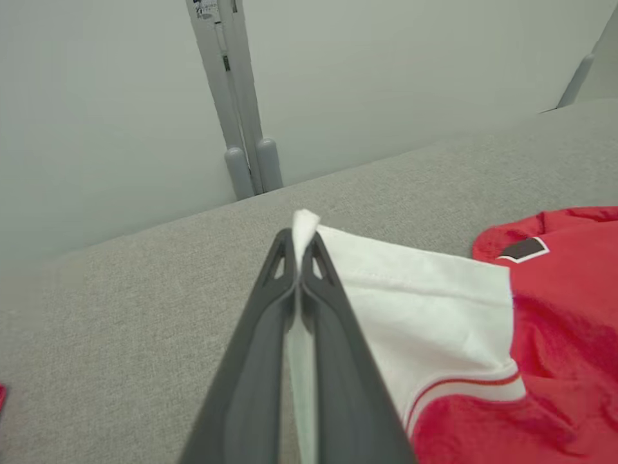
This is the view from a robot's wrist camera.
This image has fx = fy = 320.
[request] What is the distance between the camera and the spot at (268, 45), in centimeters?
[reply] 49.7 cm
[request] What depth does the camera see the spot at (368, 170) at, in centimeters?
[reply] 37.8 cm
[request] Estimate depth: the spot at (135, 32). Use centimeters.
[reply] 40.9 cm
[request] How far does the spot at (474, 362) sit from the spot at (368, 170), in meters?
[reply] 0.272 m
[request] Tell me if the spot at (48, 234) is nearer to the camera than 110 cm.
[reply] Yes
